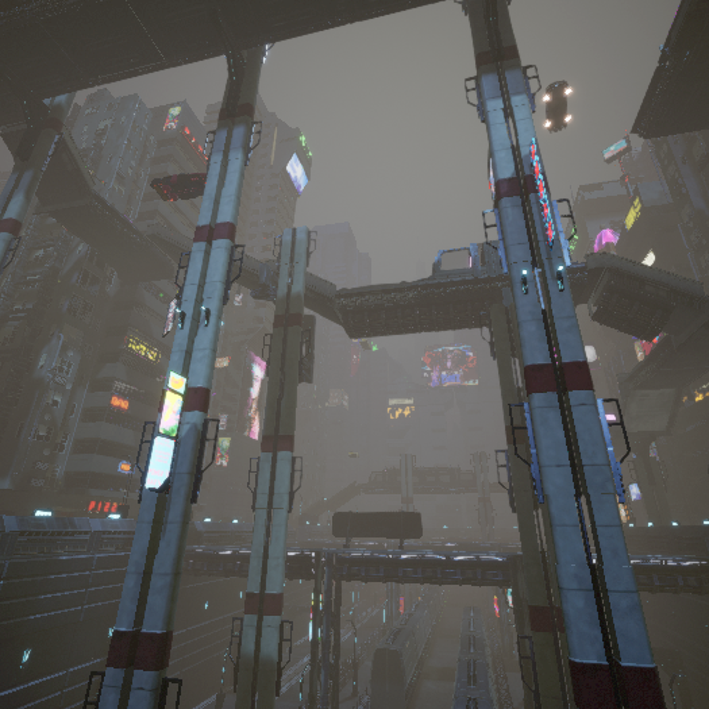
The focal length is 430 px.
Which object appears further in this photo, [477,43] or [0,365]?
[0,365]

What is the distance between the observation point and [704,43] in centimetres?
2543

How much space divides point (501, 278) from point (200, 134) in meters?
52.2

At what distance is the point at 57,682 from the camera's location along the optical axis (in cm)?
2585

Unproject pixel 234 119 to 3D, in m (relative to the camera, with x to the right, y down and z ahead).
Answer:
(-7.44, -14.65, 26.08)

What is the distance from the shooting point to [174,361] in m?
20.0

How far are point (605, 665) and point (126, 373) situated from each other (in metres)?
45.1

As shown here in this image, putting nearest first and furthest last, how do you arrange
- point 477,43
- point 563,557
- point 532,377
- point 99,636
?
point 563,557 → point 532,377 → point 477,43 → point 99,636

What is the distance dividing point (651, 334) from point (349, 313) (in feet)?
69.7

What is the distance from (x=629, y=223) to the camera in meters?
61.4

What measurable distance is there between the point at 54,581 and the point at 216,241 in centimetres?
2178

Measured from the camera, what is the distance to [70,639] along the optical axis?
88.7ft

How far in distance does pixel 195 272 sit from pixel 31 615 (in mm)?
20986

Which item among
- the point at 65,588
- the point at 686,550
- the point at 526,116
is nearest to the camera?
the point at 526,116

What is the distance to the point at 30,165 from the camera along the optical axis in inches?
1133

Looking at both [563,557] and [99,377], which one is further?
[99,377]

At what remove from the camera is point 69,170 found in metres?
34.2

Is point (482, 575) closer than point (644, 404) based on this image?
Yes

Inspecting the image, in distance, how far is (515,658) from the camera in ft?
173

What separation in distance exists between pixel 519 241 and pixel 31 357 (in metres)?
41.9

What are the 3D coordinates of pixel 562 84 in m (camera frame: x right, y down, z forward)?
(16.70, -21.75, 33.25)

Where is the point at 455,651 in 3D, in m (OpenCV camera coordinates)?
(13.53, 39.23, 59.71)

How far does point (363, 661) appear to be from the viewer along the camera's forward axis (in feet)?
166
